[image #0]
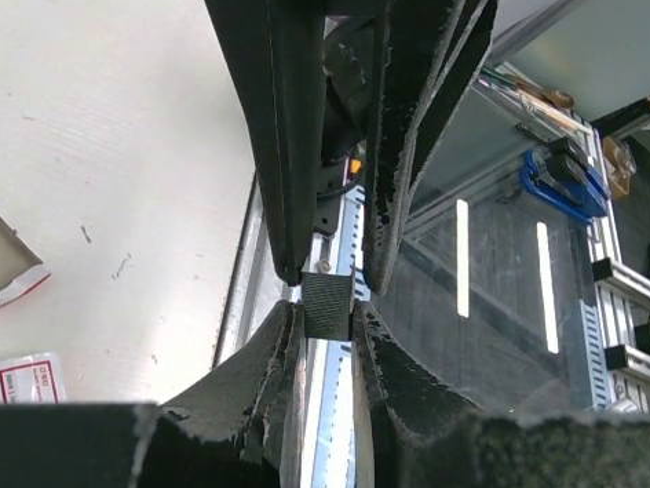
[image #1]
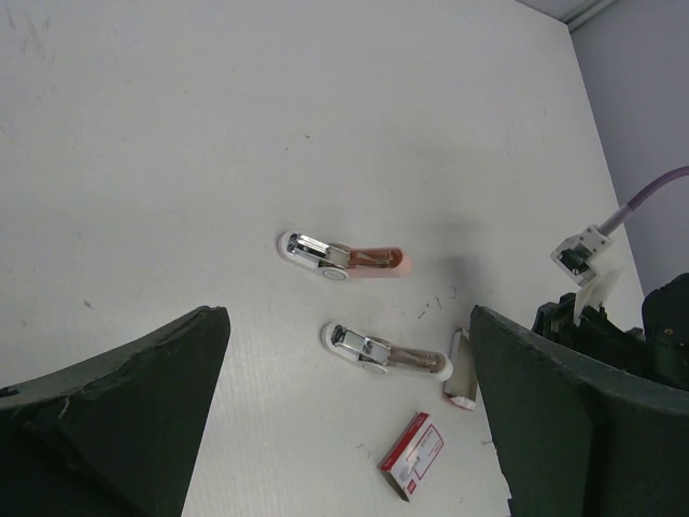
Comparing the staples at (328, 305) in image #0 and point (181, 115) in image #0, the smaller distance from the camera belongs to the staples at (328, 305) in image #0.
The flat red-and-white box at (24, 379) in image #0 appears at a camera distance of 29.6cm.
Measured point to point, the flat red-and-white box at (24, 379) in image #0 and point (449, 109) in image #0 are 27.5cm apart.
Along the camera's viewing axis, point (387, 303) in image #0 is 50.6cm out.
